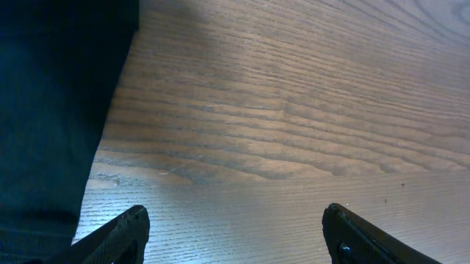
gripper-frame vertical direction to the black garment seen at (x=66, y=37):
up
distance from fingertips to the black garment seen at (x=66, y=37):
6.8 inches
